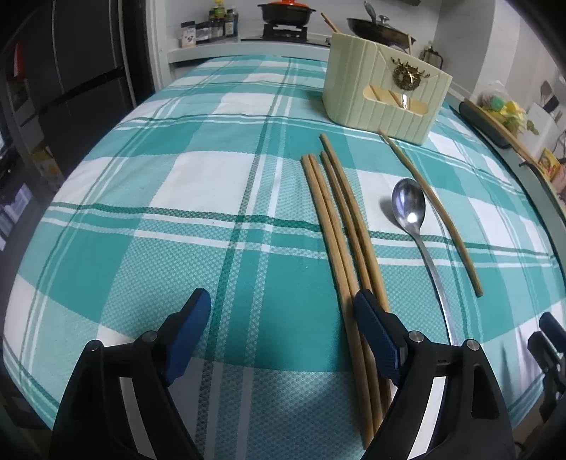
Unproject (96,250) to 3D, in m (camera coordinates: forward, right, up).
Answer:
(0.124, -0.143, -0.012)

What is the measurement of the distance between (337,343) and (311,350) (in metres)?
0.01

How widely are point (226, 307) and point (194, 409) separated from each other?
0.06 metres

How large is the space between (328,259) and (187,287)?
0.292 feet

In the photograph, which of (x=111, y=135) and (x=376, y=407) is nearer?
(x=376, y=407)

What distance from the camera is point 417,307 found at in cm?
11.9

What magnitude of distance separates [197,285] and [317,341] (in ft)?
0.25

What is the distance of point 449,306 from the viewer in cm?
11.8

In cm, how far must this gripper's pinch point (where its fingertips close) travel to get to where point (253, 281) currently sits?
1.8

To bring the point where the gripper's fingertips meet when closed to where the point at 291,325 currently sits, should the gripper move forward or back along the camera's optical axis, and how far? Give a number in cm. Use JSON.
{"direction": "back", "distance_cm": 2.0}

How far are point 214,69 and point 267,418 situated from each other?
0.64 m

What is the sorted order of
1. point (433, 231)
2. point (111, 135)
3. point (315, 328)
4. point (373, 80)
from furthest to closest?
point (111, 135)
point (373, 80)
point (433, 231)
point (315, 328)

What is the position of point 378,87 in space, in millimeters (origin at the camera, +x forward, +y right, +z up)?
(198, 116, 174)

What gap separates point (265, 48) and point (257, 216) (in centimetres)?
67.2

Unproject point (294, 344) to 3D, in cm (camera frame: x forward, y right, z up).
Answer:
(10.5, 0.7, -5.8)

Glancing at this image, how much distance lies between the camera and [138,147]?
0.20 m

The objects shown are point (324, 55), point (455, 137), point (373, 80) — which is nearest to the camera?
point (373, 80)

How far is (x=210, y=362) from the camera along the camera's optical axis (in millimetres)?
95

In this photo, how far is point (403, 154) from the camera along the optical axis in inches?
8.50

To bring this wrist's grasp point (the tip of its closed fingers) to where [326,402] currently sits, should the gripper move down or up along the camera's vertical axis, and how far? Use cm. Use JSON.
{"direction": "down", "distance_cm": 5.1}

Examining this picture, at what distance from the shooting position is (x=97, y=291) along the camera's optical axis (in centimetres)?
10.6

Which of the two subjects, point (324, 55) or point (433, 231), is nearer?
point (433, 231)

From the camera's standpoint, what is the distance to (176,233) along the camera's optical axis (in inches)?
5.48

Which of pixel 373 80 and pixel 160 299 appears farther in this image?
pixel 373 80

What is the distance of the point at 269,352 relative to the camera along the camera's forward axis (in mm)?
101

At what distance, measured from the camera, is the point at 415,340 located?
67 mm

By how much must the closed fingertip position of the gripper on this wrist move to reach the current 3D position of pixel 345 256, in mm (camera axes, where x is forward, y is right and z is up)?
(5, 42, 20)
